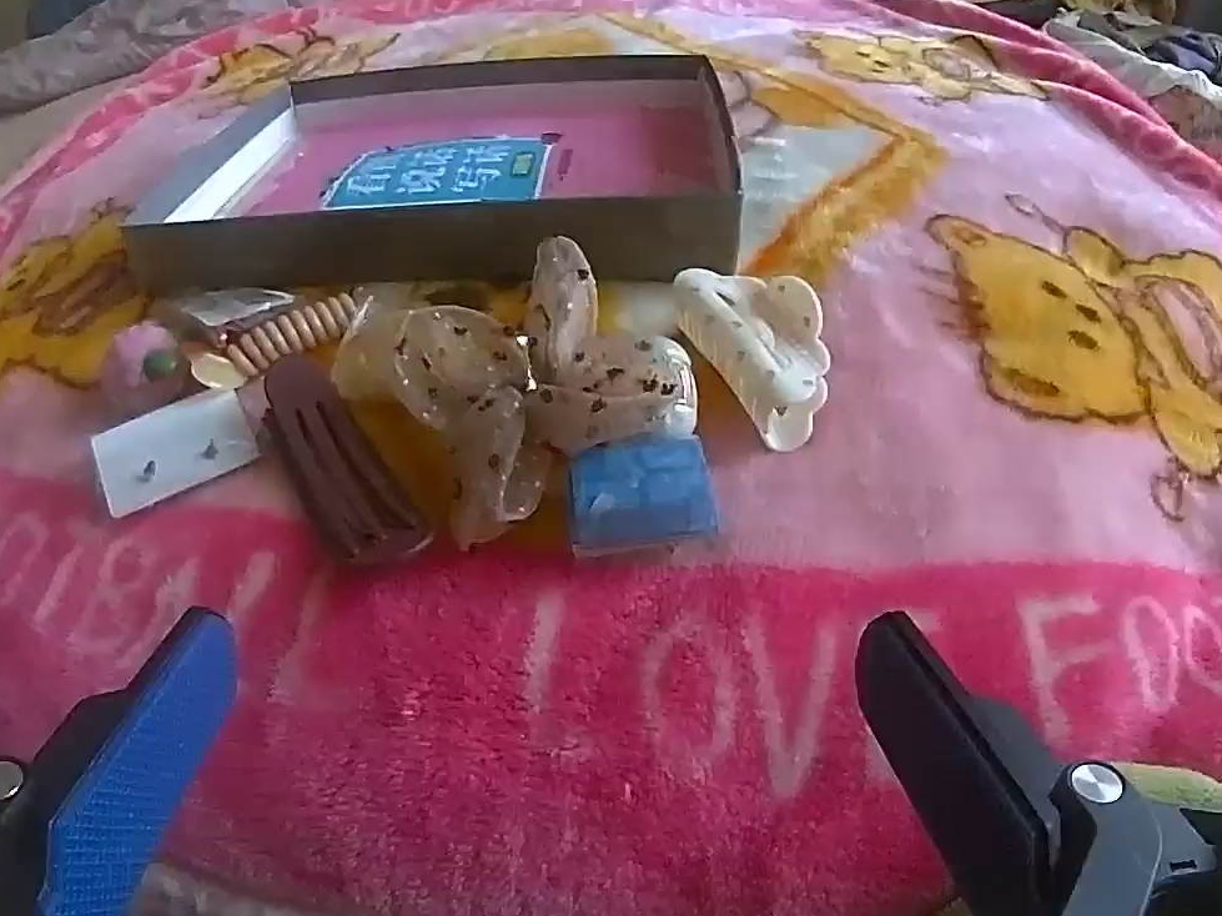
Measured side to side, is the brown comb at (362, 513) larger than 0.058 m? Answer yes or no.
No.
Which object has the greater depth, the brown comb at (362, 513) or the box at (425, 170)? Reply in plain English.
Out of the brown comb at (362, 513) and the box at (425, 170), the one further from the camera is the box.
